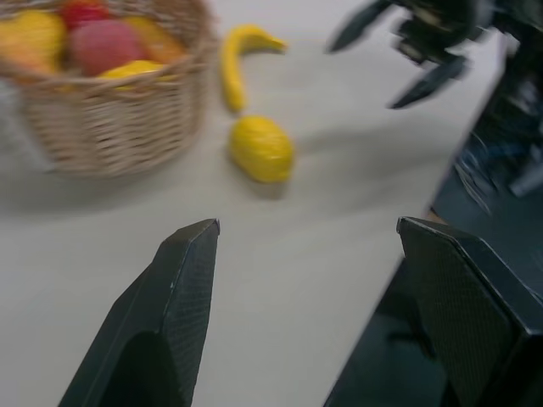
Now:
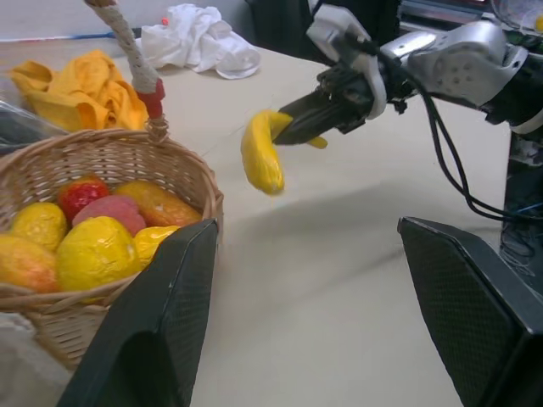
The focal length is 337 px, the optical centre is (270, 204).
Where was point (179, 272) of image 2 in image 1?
on the gripper
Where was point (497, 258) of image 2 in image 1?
on the gripper
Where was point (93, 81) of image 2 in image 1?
out of view
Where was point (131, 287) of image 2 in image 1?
on the gripper
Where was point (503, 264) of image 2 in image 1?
on the gripper
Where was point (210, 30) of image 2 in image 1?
out of view
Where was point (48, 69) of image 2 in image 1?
out of view
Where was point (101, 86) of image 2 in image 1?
out of view
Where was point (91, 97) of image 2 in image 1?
out of view
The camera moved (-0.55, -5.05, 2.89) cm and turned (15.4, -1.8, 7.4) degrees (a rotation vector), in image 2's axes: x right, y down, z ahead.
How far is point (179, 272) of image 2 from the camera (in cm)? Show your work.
In image 1: it moves with the camera, so can't triangulate
Estimated depth: about 6.7 cm
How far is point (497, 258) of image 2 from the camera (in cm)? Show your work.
In image 1: it moves with the camera, so can't triangulate
Estimated depth: about 6.9 cm
